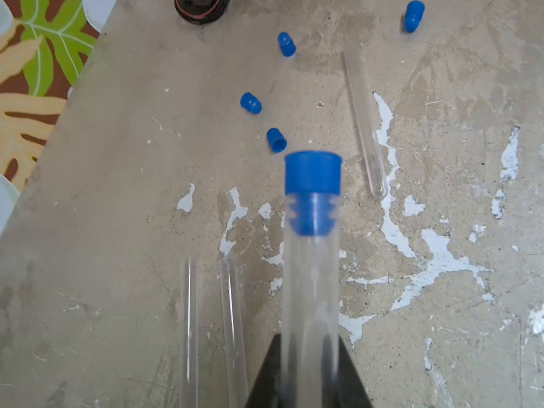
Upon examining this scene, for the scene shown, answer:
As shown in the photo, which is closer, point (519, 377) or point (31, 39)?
point (519, 377)

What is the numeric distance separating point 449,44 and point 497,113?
77mm

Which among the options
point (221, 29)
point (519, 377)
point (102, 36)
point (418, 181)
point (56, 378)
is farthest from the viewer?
point (102, 36)

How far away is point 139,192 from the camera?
13.73 inches

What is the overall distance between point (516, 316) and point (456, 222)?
0.064 metres

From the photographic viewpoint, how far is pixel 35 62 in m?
0.474

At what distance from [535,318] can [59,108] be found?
66.1 cm

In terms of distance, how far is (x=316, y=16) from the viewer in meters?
0.304

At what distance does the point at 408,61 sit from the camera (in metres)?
0.238

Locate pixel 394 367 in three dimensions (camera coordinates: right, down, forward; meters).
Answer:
(0.083, 0.104, 0.183)

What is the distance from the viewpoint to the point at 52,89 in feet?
1.633

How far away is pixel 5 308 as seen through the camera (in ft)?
1.303

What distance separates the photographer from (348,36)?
27.6 centimetres

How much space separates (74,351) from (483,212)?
40.3 centimetres

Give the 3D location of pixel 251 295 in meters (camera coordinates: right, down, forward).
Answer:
(-0.016, 0.073, 0.246)

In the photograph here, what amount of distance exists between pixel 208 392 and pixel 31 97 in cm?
49.8

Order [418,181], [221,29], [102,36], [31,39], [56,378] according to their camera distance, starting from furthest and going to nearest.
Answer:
[102,36]
[31,39]
[221,29]
[56,378]
[418,181]

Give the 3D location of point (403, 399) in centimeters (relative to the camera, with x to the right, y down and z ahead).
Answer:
(8.6, 12.0, 17.6)

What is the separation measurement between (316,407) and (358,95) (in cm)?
24.2

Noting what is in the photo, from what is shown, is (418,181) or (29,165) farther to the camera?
(29,165)

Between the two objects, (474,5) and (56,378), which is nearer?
(474,5)

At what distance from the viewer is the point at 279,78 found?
0.302 m

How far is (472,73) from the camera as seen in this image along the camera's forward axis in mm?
209
